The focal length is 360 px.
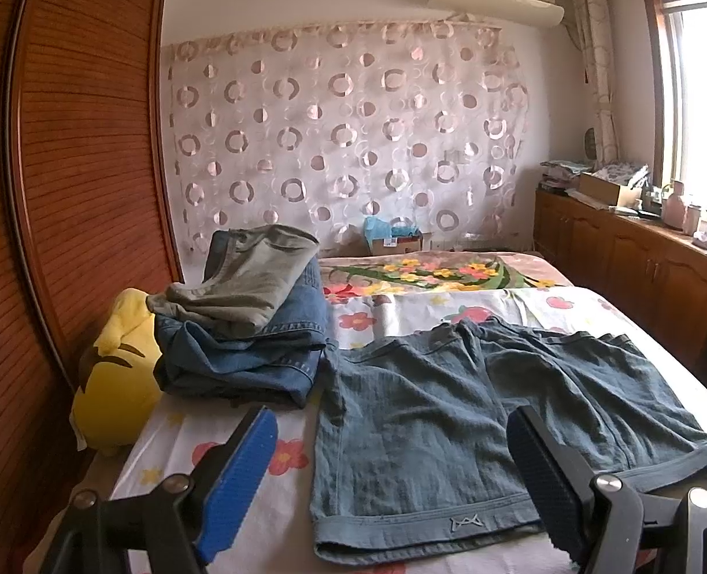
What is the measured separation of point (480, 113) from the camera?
1.910 metres

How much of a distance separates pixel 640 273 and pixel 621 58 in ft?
4.671

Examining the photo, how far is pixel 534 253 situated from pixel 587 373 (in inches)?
83.16

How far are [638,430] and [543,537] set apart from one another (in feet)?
0.541

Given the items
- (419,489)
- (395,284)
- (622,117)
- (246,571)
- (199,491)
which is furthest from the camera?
(622,117)

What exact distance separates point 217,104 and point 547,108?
2.097m

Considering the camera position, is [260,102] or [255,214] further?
[255,214]

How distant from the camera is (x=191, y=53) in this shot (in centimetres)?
168.9

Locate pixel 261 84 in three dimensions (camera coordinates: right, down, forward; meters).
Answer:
(-0.575, -1.206, 1.816)

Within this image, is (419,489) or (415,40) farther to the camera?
(415,40)

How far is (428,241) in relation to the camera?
7.267 feet

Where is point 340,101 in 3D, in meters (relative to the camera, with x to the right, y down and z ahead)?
(-0.103, -1.096, 1.895)

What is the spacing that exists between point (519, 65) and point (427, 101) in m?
0.706

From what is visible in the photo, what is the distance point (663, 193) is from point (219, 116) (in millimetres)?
2561

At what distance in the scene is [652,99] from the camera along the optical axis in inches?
49.37

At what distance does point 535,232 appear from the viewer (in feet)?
7.204

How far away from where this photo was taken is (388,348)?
0.414 meters

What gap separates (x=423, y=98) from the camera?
189.3 centimetres

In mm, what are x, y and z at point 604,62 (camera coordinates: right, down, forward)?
(1463, -1445, 1438)

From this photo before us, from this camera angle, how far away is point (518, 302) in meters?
0.529

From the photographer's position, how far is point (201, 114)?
6.077 ft

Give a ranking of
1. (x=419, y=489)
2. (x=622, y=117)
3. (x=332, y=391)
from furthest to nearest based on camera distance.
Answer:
1. (x=622, y=117)
2. (x=332, y=391)
3. (x=419, y=489)

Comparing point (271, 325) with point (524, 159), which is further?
point (524, 159)
